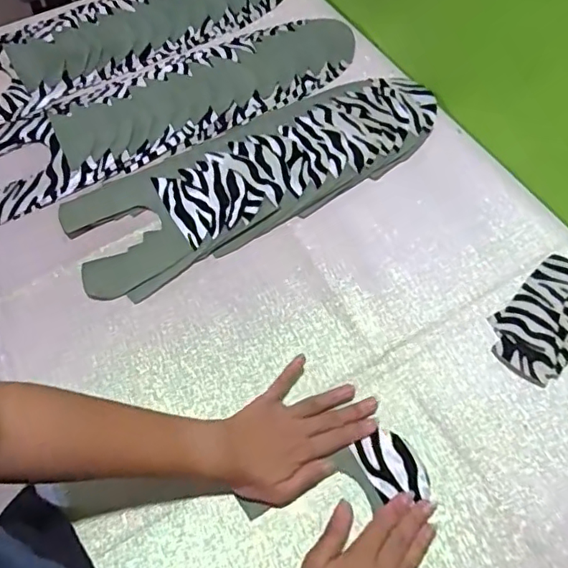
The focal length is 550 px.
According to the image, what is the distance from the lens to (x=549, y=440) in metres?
0.557

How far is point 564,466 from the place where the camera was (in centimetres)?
54.9

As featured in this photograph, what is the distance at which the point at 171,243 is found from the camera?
2.011ft

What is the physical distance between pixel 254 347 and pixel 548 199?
1.272 feet

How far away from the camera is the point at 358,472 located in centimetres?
53.4

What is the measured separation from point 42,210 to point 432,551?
0.514 meters

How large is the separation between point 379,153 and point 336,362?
27.1 cm

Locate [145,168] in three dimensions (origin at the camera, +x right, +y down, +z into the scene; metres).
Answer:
(-0.172, -0.144, 0.657)

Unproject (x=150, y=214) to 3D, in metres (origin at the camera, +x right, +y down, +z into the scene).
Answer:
(-0.158, -0.082, 0.632)

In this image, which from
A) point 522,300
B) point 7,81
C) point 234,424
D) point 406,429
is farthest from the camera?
point 7,81

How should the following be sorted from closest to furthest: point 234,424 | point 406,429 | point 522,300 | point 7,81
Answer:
point 234,424 < point 406,429 < point 522,300 < point 7,81

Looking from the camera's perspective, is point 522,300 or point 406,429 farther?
point 522,300

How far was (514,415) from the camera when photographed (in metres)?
0.565

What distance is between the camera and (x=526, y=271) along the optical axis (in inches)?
24.75

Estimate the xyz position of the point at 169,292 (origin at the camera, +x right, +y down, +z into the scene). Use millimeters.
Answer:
(-124, 7, 590)

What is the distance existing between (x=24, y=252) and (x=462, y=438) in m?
0.485

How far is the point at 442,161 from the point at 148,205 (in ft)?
1.194

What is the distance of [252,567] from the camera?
49.9 cm

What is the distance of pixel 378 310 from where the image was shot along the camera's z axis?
601 millimetres

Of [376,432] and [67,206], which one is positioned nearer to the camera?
[376,432]

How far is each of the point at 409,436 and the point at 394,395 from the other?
37 mm

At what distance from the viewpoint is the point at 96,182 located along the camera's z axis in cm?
63.8

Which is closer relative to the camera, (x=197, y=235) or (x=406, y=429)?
(x=406, y=429)
